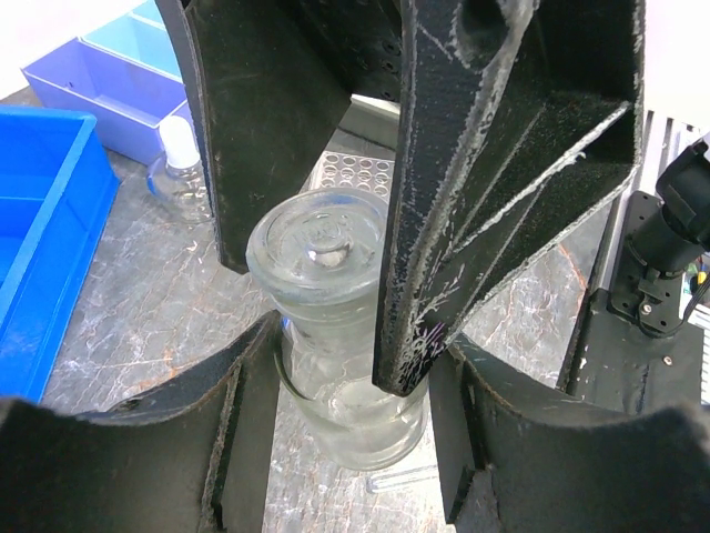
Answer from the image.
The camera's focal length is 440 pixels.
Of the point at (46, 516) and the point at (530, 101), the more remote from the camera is the point at (530, 101).
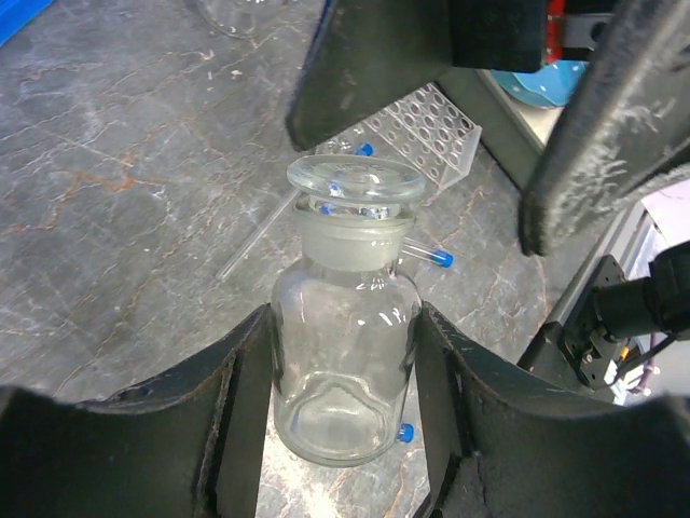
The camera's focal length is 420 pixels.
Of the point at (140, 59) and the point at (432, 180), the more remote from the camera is the point at (432, 180).
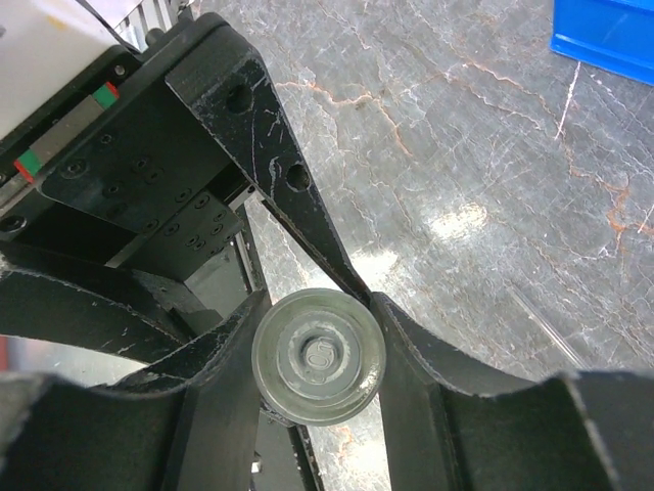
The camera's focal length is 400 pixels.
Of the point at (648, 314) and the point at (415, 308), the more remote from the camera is the point at (415, 308).
